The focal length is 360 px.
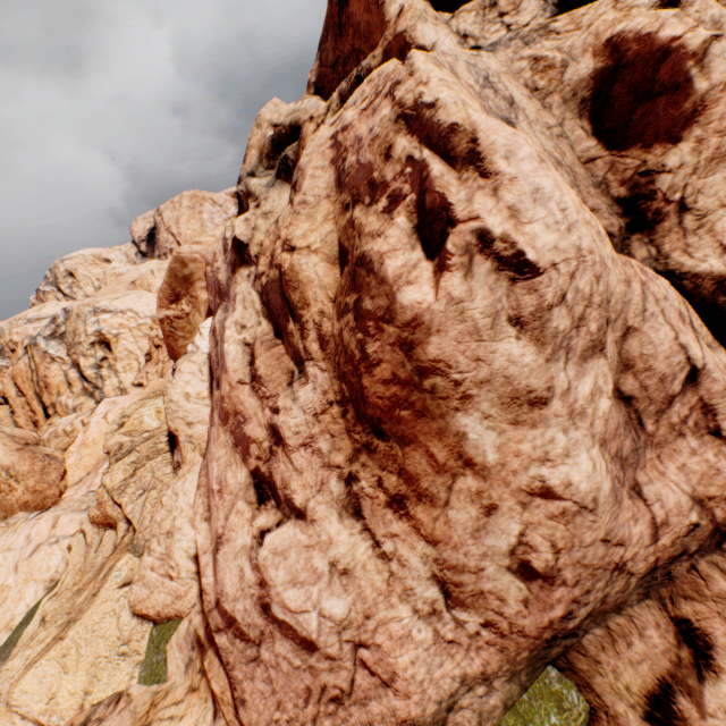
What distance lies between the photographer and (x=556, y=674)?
318 centimetres

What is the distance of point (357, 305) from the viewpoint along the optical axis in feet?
10.5

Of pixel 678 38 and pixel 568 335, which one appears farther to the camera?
pixel 678 38

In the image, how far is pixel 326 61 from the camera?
7.64 meters

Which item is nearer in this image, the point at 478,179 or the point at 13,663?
the point at 478,179

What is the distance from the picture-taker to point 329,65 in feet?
25.0

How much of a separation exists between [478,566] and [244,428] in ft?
9.52

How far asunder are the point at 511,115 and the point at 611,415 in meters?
3.11

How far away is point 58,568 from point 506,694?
1276cm

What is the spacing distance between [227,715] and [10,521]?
84.0 feet

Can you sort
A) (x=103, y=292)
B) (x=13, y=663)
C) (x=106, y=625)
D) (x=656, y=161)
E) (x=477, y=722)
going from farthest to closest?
(x=103, y=292)
(x=13, y=663)
(x=106, y=625)
(x=656, y=161)
(x=477, y=722)

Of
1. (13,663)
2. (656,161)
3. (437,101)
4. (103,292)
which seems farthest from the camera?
(103,292)

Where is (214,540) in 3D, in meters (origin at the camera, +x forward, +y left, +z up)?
(4.30, 1.76, -2.11)

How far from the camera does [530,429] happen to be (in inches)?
104

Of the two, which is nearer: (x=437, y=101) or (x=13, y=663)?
(x=437, y=101)

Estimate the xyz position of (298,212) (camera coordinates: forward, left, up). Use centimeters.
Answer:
(451, 80, 187)

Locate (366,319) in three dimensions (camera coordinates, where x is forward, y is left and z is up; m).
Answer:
(3.05, -0.03, 0.37)

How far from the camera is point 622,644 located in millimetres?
2975

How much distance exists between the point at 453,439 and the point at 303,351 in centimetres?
181

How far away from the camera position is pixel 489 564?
2908 millimetres

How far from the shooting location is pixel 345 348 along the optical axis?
3.24m

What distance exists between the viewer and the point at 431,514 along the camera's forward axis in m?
3.04

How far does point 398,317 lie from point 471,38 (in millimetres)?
4482
